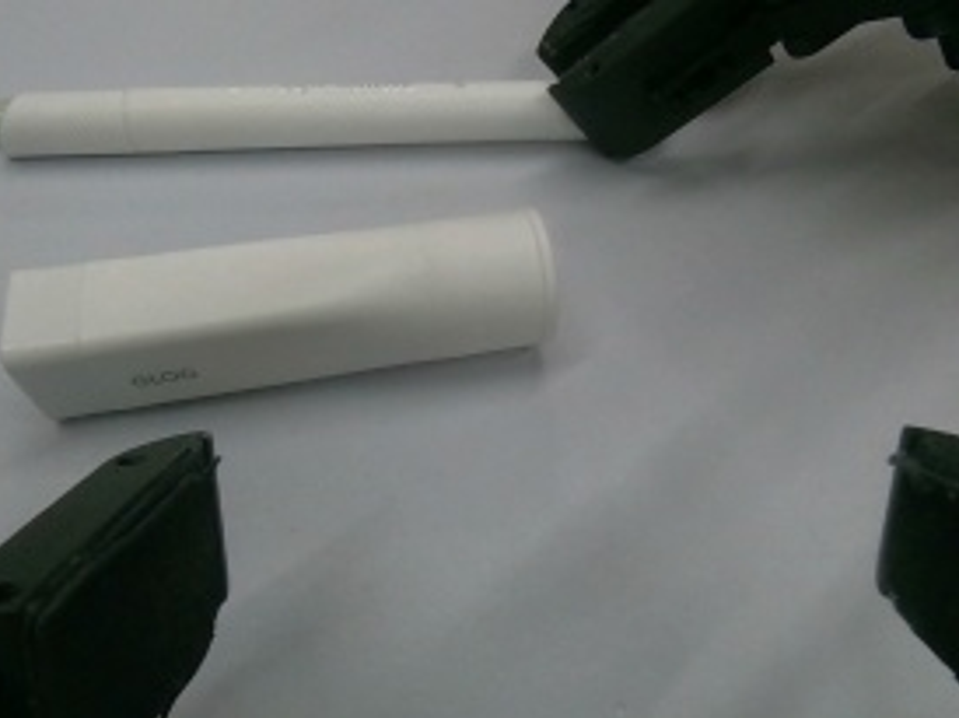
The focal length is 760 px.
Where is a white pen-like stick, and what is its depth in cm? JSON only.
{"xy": [148, 120], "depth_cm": 15.4}
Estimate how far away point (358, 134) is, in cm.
16.4
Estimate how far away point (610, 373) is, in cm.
14.2
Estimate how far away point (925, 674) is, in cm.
11.6
